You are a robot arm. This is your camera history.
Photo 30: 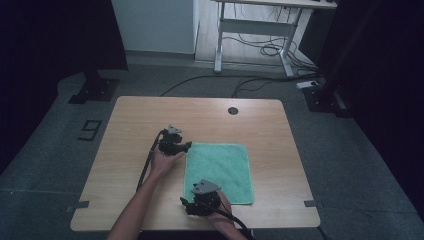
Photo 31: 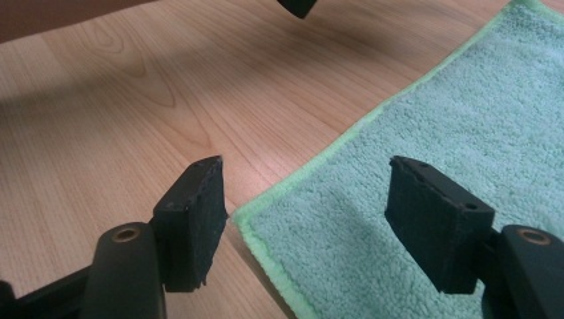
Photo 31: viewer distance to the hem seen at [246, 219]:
124 mm
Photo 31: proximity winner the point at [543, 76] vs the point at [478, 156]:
the point at [478, 156]
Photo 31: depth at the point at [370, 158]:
142 mm
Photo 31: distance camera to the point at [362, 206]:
126 mm
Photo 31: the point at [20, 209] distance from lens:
131 mm
